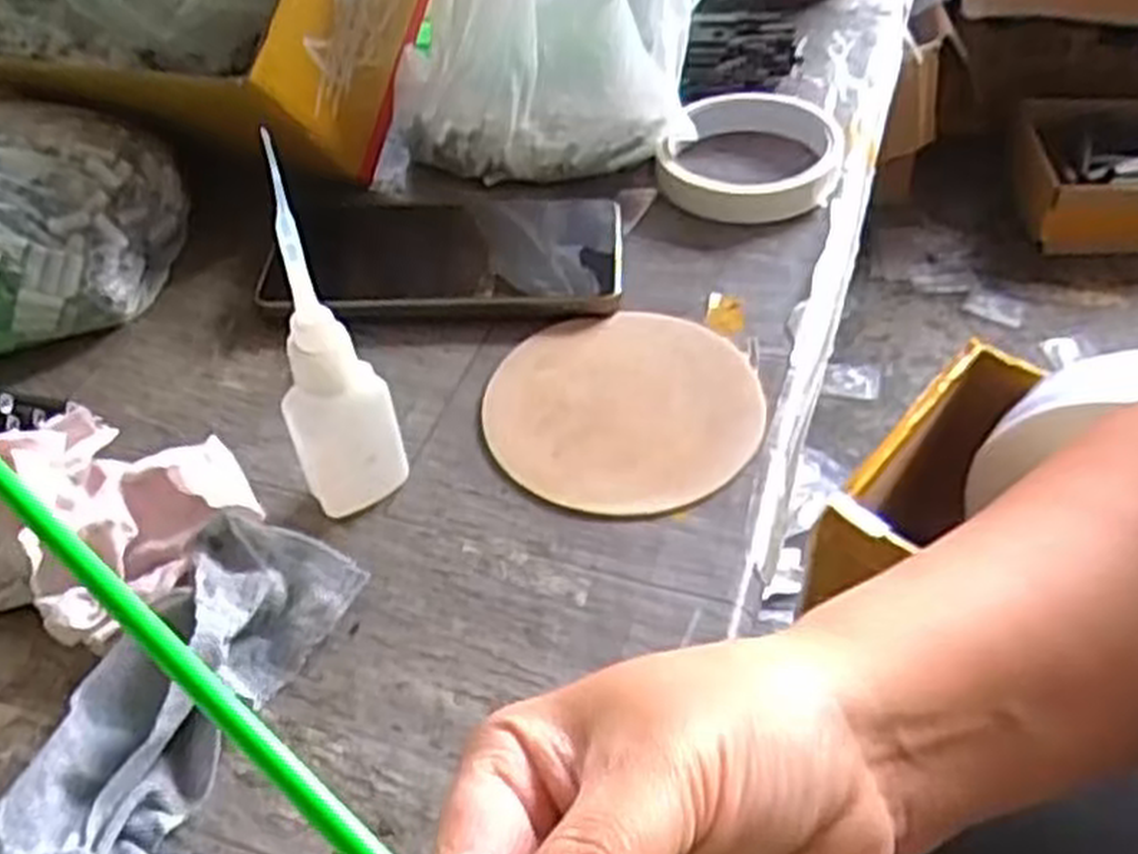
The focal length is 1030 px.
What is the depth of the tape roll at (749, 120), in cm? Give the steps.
Edges: (655, 158), (844, 158)
Physical size ≈ 9.0 cm
Apparent size = 844 - 655 = 189 px
Depth = focal length · physical size / apparent size = 1030 · 9.0 / 189 = 49.0 cm
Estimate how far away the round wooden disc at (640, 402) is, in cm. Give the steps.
Edges: (479, 413), (767, 413)
Physical size ≈ 11.3 cm
Apparent size = 767 - 479 = 288 px
Depth = focal length · physical size / apparent size = 1030 · 11.3 / 288 = 40.4 cm
